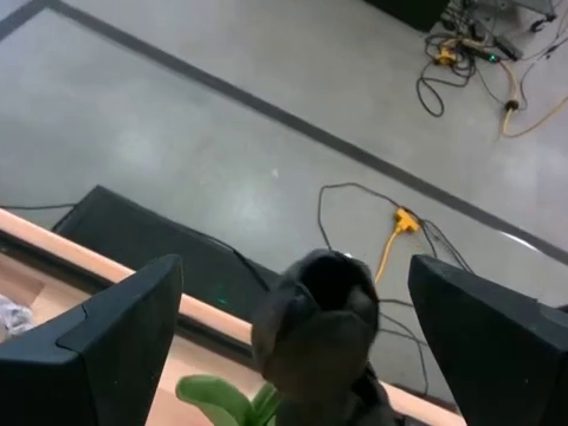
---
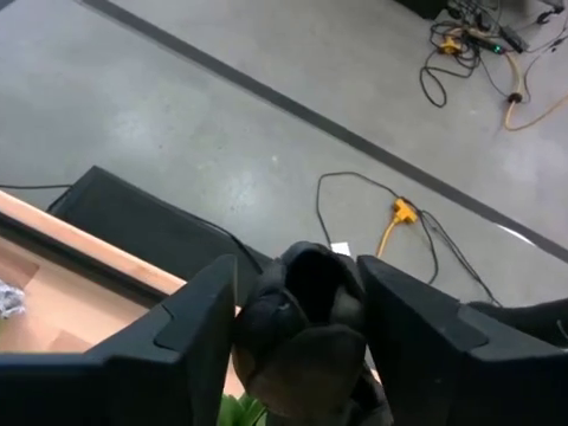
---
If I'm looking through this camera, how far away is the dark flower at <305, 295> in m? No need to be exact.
Its depth is about 0.1 metres.

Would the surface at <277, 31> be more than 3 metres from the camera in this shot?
No

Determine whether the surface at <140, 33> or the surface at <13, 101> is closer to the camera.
The surface at <13, 101> is closest.

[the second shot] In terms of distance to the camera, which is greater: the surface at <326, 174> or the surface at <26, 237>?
Farther: the surface at <326, 174>

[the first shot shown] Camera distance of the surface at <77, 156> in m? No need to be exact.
Roughly 1.4 metres.

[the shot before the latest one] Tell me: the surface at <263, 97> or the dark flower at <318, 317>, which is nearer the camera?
That would be the dark flower at <318, 317>.

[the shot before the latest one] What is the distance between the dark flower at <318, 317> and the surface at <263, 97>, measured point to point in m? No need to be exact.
approx 1.7 metres

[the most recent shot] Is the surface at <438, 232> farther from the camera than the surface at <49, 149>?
Yes

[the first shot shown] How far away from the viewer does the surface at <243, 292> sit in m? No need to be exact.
Estimated at 0.8 metres.

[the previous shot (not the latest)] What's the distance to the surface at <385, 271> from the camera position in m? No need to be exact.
That's 1.5 metres.

